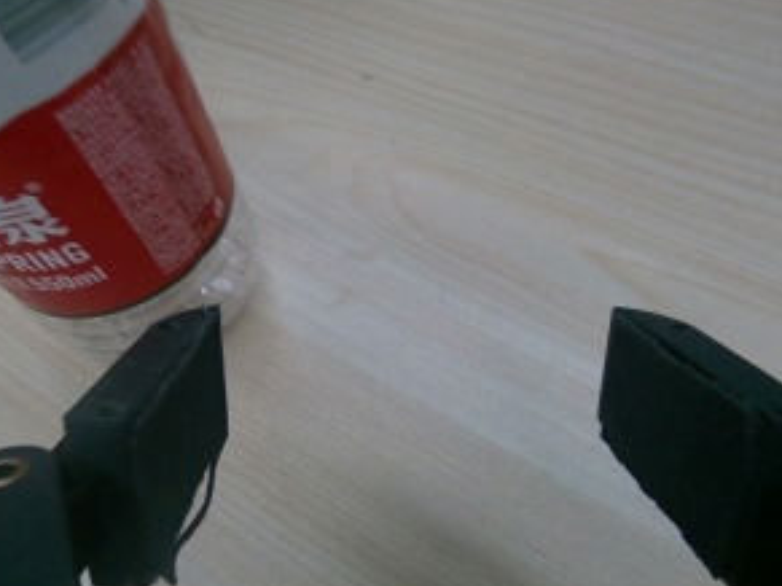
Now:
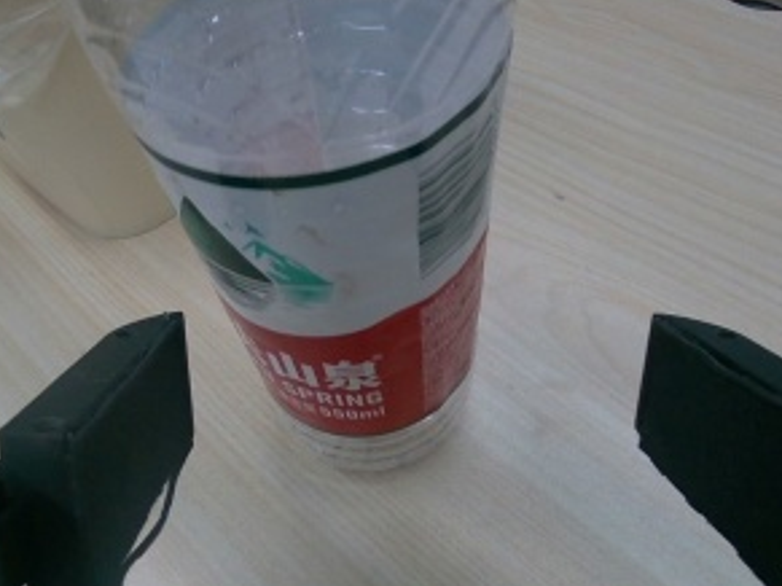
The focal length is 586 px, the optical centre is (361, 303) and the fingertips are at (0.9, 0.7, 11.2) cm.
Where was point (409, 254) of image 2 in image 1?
out of view
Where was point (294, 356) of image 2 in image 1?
out of view
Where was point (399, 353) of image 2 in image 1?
[64, 183]
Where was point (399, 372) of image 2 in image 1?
[84, 212]
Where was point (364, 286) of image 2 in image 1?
out of view
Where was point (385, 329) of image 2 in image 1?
[16, 143]
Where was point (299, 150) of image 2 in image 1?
out of view
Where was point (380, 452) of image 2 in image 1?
[135, 335]
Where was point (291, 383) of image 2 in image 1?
out of view
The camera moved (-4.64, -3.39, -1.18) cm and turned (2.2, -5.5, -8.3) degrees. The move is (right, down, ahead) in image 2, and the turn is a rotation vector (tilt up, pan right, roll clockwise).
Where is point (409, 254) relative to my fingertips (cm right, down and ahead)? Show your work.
In image 1: out of view, so can't triangulate
Depth by eye ≈ 9.8 cm
Right of the camera = (x − centre x) × depth ÷ focal length = (409 − 361) × 9.8 ÷ 586 = 0.8 cm
Down from the camera = (y − centre y) × depth ÷ focal length = (254 − 303) × 9.8 ÷ 586 = -0.8 cm
Offset = (right, down, depth) − fingertips = (0.8, -0.8, 9.8) − (0.9, 0.7, 11.2) = (-0.1, -1.5, -1.4) cm
Between the fingers? no
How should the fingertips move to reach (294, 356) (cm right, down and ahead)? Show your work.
In image 1: out of view, so can't triangulate
Depth by eye ≈ 11.7 cm
Right of the camera = (x − centre x) × depth ÷ focal length = (294 − 361) × 11.7 ÷ 586 = -1.3 cm
Down from the camera = (y − centre y) × depth ÷ focal length = (356 − 303) × 11.7 ÷ 586 = 1.1 cm
Offset = (right, down, depth) − fingertips = (-1.3, 1.1, 11.7) − (0.9, 0.7, 11.2) = (-2.2, 0.4, 0.5) cm
Between the fingers? maybe
